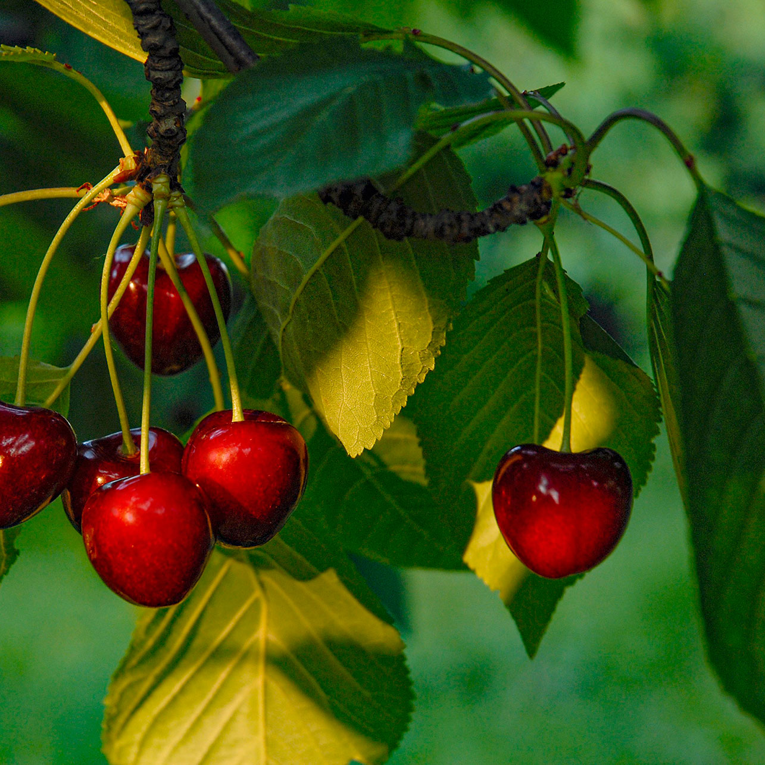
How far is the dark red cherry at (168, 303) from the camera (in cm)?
73.6
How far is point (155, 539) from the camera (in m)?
0.687
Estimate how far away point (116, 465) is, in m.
0.711
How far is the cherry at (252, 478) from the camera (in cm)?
69.5
